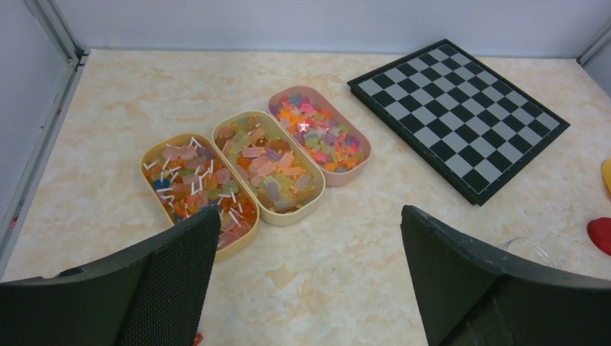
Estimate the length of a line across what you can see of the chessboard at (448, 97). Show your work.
Physical size ≈ 31.4 cm
Edges: (405, 57), (523, 167)
Apparent size = √((523 - 405)² + (167 - 57)²) = 161 px
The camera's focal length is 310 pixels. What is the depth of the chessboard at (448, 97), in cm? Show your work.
Distance from the camera = focal length × physical size / apparent size = 310 × 31.4 / 161 = 60.5 cm
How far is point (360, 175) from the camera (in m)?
0.502
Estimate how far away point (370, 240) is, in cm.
44.2
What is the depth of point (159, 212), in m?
0.427
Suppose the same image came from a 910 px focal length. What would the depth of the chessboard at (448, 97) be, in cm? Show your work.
Distance from the camera = focal length × physical size / apparent size = 910 × 31.4 / 161 = 177.5 cm
